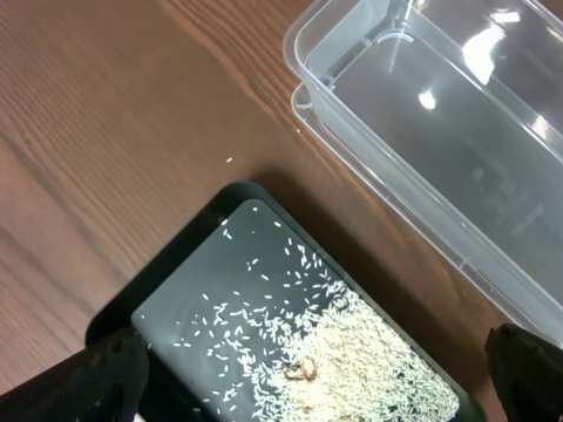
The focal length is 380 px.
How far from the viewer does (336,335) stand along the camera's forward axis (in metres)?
0.316

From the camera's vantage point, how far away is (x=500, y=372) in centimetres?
8.7

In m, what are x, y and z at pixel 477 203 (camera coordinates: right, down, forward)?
(0.169, -0.007, 0.313)

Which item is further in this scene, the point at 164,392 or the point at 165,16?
the point at 165,16

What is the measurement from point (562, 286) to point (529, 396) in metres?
0.288

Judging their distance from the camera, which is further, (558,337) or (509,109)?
(509,109)

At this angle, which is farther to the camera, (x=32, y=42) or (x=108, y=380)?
(x=32, y=42)

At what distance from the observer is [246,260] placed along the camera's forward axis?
33.2 cm

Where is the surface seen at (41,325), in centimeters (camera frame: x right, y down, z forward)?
(-21.4, 10.3, 35.8)

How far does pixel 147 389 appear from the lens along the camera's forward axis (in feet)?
1.061

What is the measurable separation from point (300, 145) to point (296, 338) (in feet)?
0.545

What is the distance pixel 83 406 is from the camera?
75mm

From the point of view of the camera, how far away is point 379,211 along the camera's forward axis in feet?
1.064

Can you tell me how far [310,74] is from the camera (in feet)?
0.774

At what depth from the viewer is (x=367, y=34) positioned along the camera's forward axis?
0.328 meters

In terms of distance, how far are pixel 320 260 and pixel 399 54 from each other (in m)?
0.197

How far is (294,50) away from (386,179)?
13.4 centimetres

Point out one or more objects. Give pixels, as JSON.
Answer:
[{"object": "clear tub", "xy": [487, 152]}]
